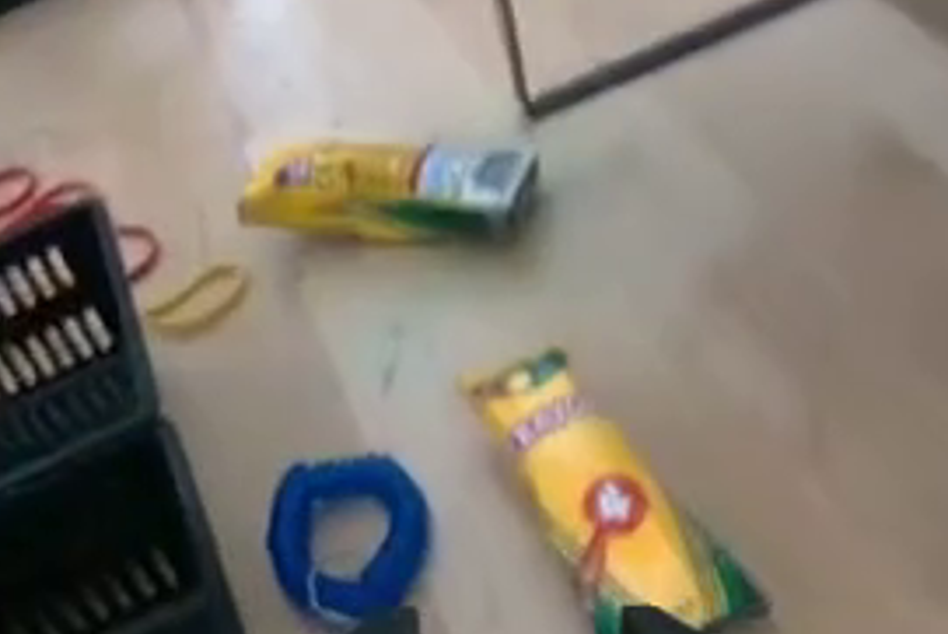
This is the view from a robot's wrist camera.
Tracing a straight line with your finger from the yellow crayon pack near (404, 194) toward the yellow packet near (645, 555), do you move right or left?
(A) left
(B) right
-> (B) right
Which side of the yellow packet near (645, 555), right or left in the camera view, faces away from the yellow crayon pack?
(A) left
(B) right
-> (B) right
